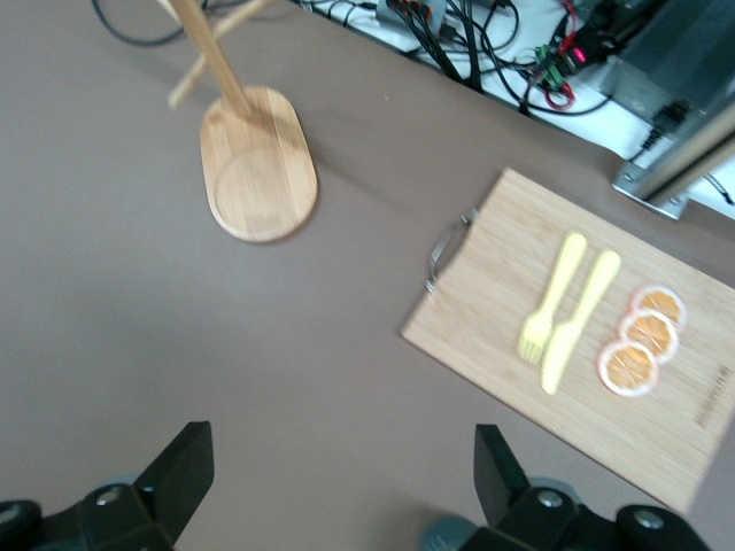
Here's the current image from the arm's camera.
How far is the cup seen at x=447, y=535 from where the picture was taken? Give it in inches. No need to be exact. approx. 18 in
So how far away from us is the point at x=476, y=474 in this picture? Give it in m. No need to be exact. approx. 0.15 m
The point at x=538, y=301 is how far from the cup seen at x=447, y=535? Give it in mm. approx. 264 mm
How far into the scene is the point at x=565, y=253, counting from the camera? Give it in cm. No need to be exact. approx. 50 cm
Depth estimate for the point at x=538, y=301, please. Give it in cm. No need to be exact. approx. 49 cm
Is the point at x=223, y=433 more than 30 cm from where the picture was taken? yep
